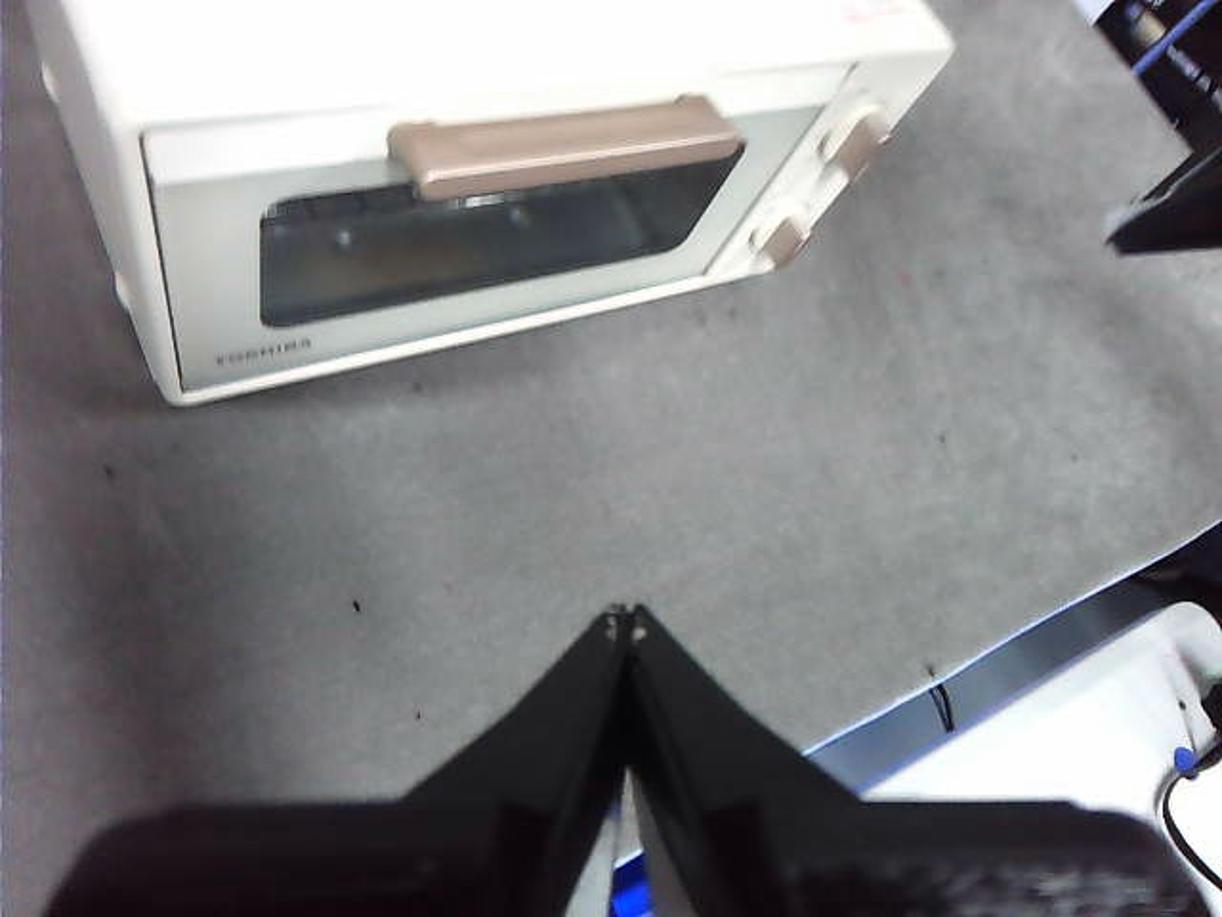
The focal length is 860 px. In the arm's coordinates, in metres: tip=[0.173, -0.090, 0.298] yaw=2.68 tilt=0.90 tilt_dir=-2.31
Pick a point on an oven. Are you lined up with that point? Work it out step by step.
Oven: at (230, 86)
Where the gripper would land, going straight down: (404, 841)
Error right in the picture ≈ -0.093 m
Error up in the picture ≈ 0.187 m
Picture right, in the arm's axes = (cos(yaw), sin(yaw)) = (cos(2.68), sin(2.68)) = (-0.895, 0.445)
Picture up, in the arm's axes = (-sin(yaw), cos(yaw)) = (-0.445, -0.895)
Move = error right × picture right + error up × picture up = -0.093 × (-0.895, 0.445) + 0.187 × (-0.445, -0.895) = (0.000, -0.209) m
New position = tip + move = (0.173, -0.090) + (0.000, -0.209) = (0.173, -0.299) m
Distance to move = √(0.000² + (-0.209)²) = 0.209 m
Lined up (within 0.02 m)? 0.209 ≥ 0.02, so no
